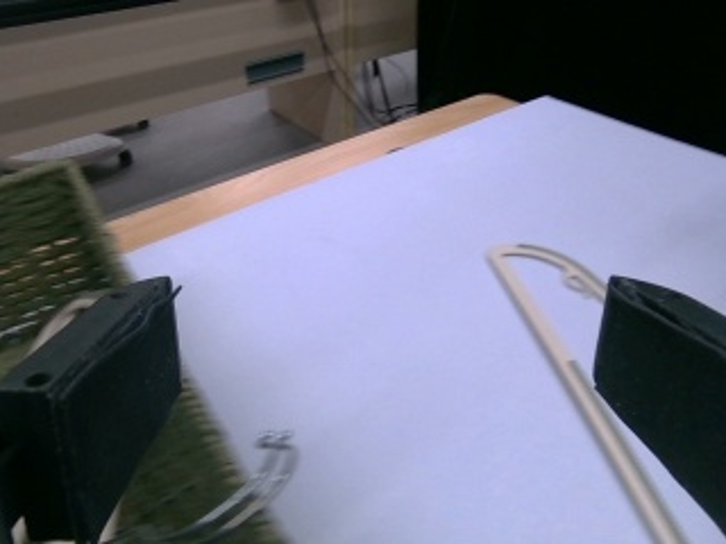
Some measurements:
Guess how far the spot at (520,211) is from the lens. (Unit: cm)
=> 48.1 cm
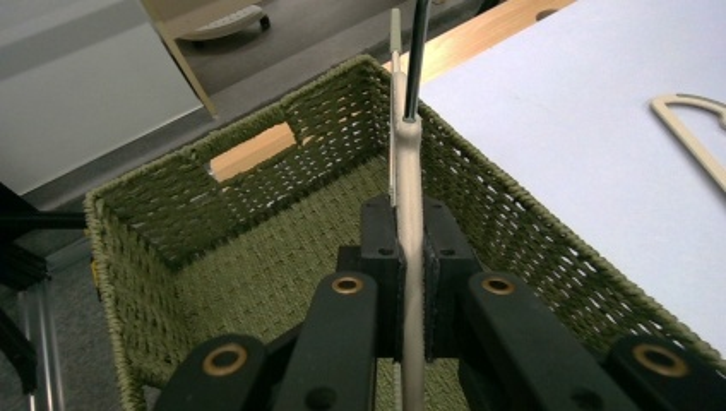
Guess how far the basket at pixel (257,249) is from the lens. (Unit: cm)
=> 36.3 cm
